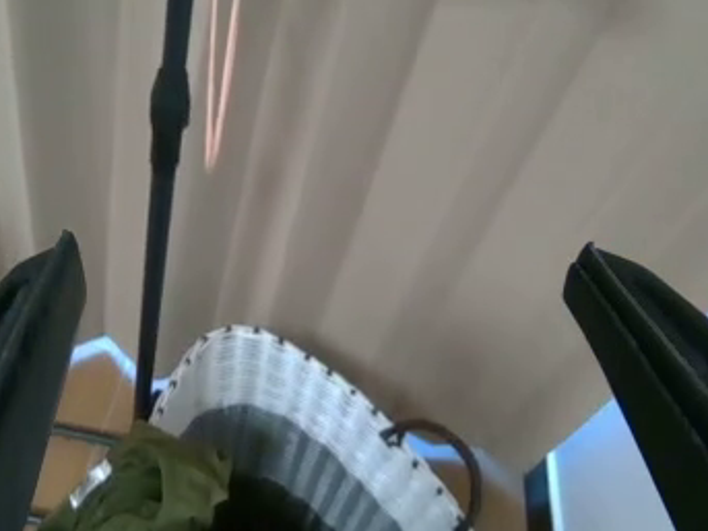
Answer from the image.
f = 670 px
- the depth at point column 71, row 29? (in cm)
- approximately 73.6 centimeters
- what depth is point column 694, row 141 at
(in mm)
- approximately 852 millimeters
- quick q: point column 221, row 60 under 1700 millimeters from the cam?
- yes
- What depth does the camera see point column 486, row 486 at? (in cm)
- approximately 124.3 centimeters
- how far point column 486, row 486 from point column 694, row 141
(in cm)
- approximately 69.9 centimeters
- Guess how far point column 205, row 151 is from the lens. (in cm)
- approximately 85.1 centimeters
